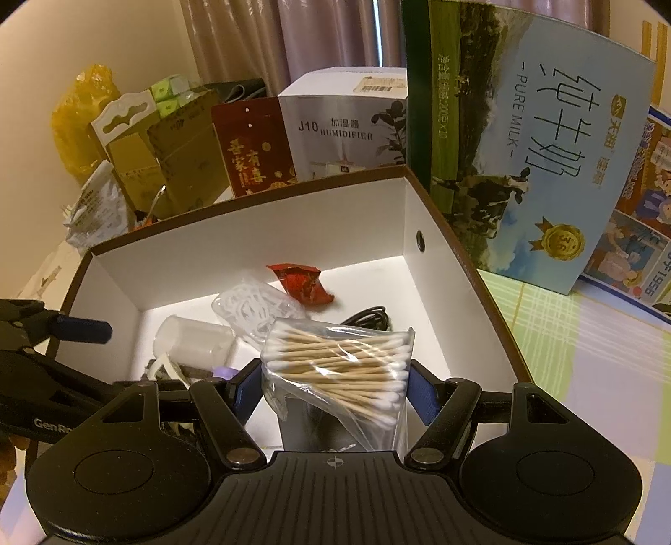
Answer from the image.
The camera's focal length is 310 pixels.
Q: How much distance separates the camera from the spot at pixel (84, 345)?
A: The depth of the spot at pixel (84, 345) is 231mm.
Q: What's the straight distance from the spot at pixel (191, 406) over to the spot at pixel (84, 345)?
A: In the real scene, the spot at pixel (191, 406) and the spot at pixel (84, 345) are separated by 252mm, point to point.
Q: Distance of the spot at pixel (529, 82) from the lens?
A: The distance from the camera to the spot at pixel (529, 82) is 157mm.
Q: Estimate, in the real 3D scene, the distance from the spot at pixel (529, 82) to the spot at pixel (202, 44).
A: The straight-line distance between the spot at pixel (529, 82) and the spot at pixel (202, 44) is 1711mm.
